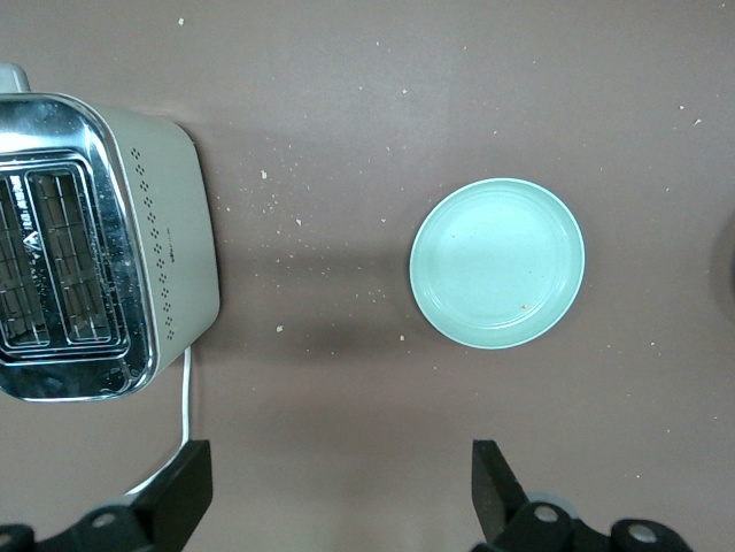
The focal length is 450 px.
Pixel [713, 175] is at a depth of fifty centimetres.
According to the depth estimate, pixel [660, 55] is forty-seven centimetres from the camera.
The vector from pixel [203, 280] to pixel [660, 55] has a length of fifty-five centimetres.
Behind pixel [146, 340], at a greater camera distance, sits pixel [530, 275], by sixteen centimetres.
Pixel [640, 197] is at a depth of fifty-one centimetres.
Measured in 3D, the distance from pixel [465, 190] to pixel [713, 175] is twenty-eight centimetres.
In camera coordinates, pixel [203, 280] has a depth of forty-eight centimetres.
